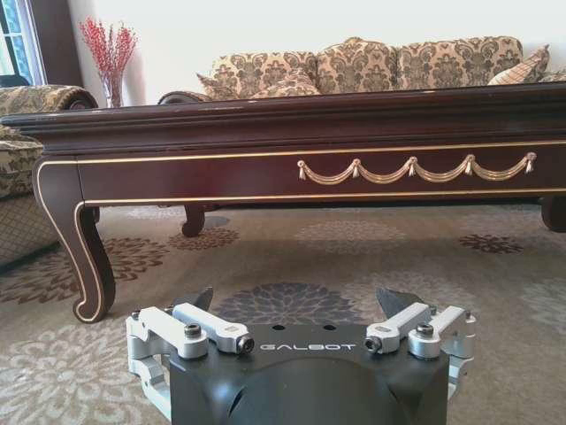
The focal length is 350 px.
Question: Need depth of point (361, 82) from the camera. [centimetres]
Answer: 229.0 centimetres

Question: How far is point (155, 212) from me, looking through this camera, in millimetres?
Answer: 2011 millimetres

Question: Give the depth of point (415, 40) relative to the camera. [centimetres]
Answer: 247.1 centimetres

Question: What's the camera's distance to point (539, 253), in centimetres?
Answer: 116.2 centimetres

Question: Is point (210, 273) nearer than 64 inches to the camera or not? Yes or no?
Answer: yes

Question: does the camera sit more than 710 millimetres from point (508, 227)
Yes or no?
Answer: yes

